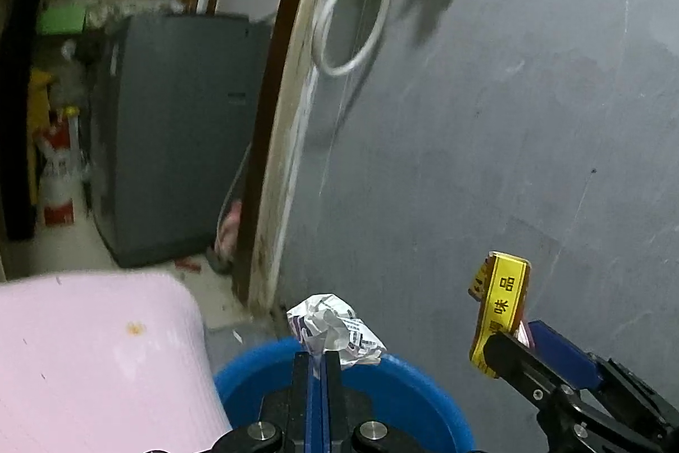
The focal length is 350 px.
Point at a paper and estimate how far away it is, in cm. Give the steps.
Location: (323, 322)
Endpoints: (304, 300), (359, 363)
Apparent span = √((359 − 304)² + (363 − 300)²) = 84 px
True span ≈ 3.5 cm
Distance = focal length × true span / apparent span = 350 × 3.5 / 84 = 14.6 cm
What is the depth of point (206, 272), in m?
1.17
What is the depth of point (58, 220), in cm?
118.8
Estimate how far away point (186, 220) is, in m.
1.11
